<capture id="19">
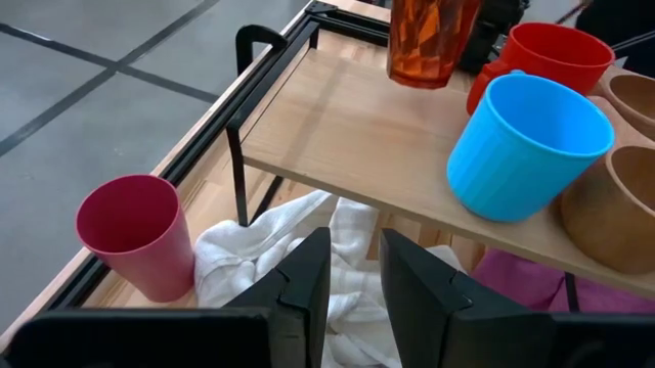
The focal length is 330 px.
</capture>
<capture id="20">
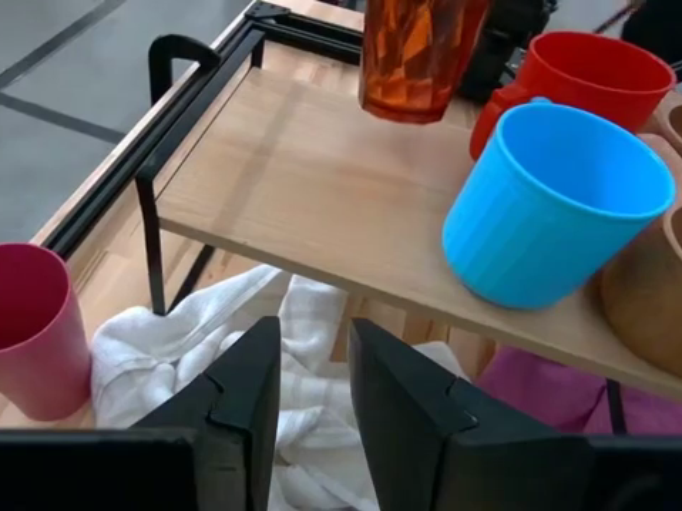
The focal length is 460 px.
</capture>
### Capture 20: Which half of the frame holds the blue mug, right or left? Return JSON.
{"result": "right"}

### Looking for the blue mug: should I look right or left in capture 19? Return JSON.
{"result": "right"}

